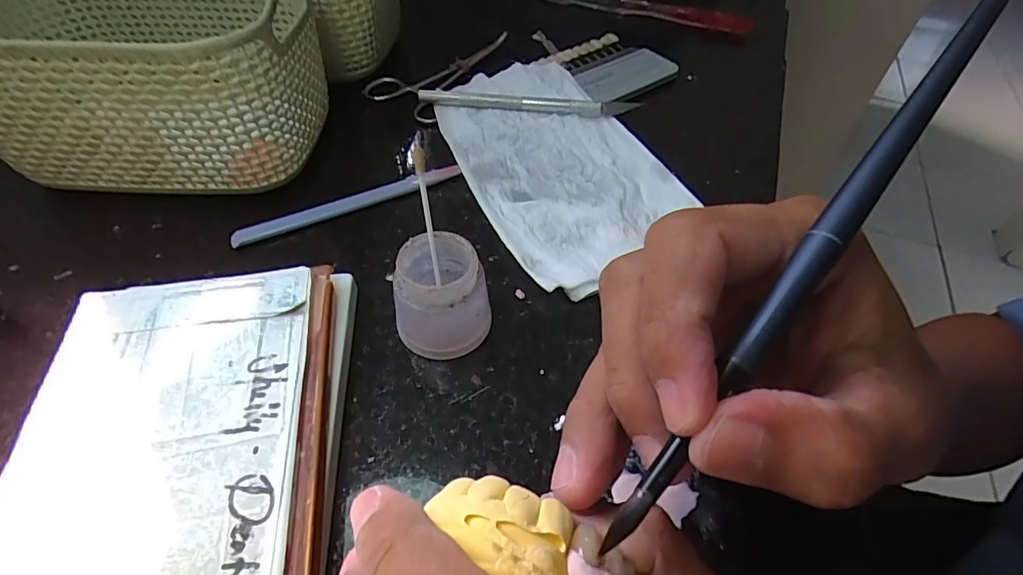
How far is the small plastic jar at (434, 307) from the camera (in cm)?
19.7
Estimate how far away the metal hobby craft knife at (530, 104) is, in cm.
30.7
